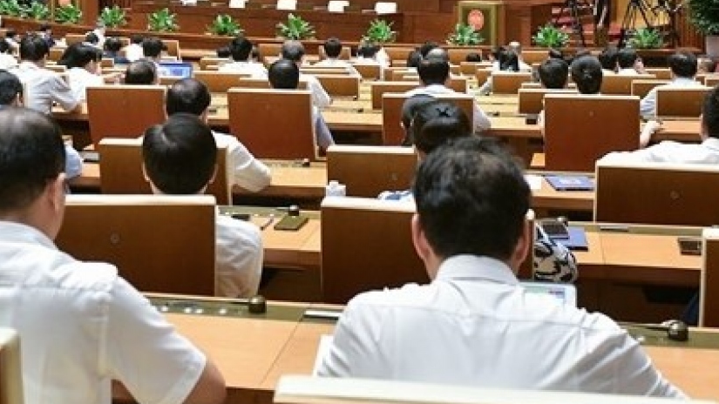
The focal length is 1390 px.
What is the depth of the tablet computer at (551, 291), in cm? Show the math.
Opposite edges: (521, 284), (576, 289)
Real span across the line of sight: about 10.4 cm
Span in pixels = sqrt((576 - 521)^2 + (289 - 284)^2) = 55 px
Distance from the camera = focal length * real span / span in pixels = 1390 * 10.4 / 55 = 262.8 cm
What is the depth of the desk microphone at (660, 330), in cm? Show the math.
Opposite edges: (631, 327), (690, 330)
Real span across the line of sight: about 11.9 cm
Span in pixels = sqrt((690 - 631)^2 + (330 - 327)^2) = 59 px
Distance from the camera = focal length * real span / span in pixels = 1390 * 11.9 / 59 = 280.4 cm
